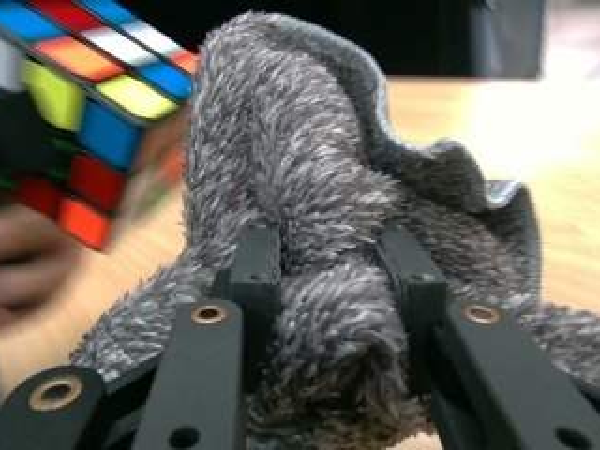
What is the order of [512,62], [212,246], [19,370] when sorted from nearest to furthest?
[212,246] → [19,370] → [512,62]

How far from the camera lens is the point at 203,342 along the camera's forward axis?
0.206 feet

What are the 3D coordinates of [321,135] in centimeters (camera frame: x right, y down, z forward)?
(0.5, -2.2, 10.0)

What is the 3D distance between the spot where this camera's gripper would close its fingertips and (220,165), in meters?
0.04

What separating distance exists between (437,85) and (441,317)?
54.2 cm

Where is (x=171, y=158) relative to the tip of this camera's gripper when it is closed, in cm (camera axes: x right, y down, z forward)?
(-5.1, -3.0, 3.0)

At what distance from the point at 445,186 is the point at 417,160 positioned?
0.042 feet

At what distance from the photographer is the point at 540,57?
1699 millimetres

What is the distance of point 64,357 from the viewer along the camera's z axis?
0.32 meters

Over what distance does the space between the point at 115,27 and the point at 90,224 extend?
64mm

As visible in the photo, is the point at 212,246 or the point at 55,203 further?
the point at 55,203

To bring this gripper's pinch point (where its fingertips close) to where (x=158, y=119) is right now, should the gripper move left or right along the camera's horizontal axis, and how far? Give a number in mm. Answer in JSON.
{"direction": "left", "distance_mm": 46}

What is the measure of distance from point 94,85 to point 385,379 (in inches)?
4.02

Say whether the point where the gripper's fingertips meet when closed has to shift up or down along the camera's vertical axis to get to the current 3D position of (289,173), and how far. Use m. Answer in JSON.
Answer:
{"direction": "up", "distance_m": 0.018}

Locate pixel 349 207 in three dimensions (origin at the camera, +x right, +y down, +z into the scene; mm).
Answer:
(11, -4, 93)

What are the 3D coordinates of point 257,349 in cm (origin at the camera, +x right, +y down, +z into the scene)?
(-0.8, 2.4, 7.7)

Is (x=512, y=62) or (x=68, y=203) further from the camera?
(x=512, y=62)

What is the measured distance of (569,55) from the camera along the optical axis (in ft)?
6.61

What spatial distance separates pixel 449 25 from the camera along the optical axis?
1.29 meters

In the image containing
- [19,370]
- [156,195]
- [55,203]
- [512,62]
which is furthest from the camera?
[512,62]

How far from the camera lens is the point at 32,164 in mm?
115

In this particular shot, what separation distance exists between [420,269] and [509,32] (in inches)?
75.79

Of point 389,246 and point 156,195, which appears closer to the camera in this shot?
point 389,246

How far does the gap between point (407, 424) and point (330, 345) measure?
2.3 centimetres

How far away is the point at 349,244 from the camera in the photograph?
0.09 m

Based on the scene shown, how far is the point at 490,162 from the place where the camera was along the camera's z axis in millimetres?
372

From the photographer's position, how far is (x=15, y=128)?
0.11 metres
